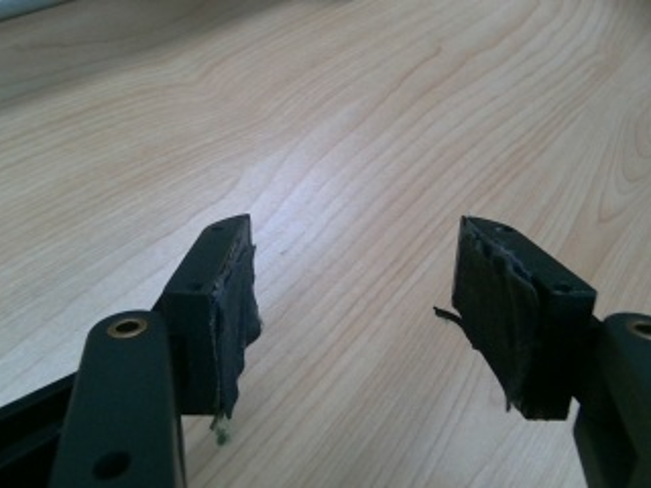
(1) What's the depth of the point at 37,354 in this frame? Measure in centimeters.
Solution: 12.5 cm.
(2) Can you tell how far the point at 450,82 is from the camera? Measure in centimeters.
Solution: 24.6 cm.
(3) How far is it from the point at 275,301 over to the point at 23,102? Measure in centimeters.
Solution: 11.9 cm.
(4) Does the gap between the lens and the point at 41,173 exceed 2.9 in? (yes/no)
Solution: Yes.
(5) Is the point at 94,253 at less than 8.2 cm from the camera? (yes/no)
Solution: No.
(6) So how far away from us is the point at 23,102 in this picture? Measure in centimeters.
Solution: 15.8 cm.
